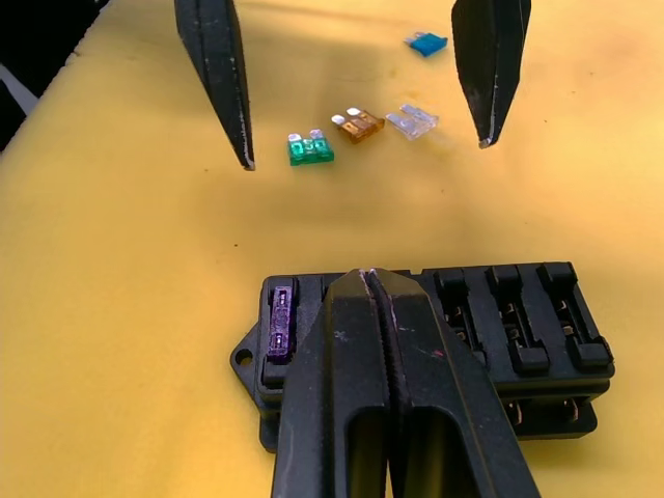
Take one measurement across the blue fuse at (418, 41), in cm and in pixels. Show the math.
Actual size ≈ 1.9 cm
Edge pixels: (406, 38), (441, 48)
Size in pixels = √((441 - 406)² + (48 - 38)²) = 36 px
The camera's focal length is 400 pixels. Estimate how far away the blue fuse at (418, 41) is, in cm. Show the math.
Depth = focal length · actual size / size in pixels = 400 · 1.9 / 36 = 21.1 cm
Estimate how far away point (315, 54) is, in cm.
20.4
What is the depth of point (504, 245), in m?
0.147
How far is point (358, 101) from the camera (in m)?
0.186
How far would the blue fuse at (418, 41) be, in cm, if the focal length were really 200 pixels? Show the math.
Depth = focal length · actual size / size in pixels = 200 · 1.9 / 36 = 10.6 cm
